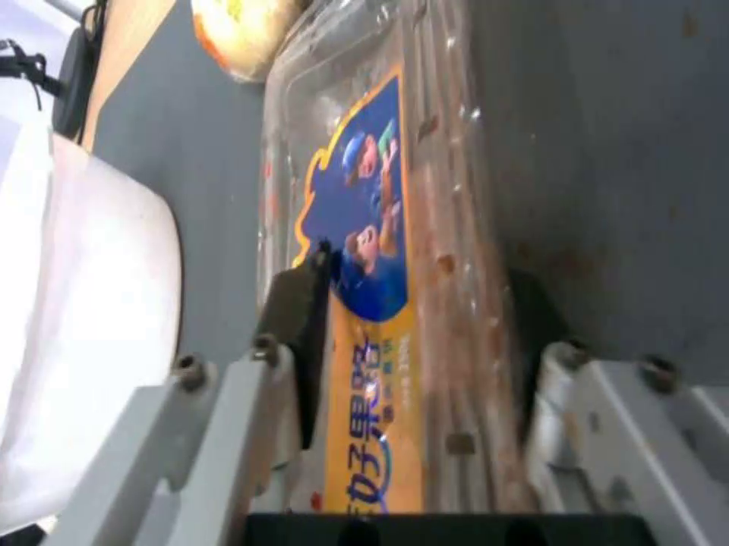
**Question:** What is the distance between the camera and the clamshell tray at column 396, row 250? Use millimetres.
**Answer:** 121 mm

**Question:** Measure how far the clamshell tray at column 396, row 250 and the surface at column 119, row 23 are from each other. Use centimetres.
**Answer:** 60 cm

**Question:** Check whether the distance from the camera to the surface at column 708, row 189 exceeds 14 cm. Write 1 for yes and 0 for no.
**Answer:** 0

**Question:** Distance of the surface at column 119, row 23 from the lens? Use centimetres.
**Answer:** 52 cm

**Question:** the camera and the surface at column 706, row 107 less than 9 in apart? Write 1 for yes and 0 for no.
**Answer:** 1

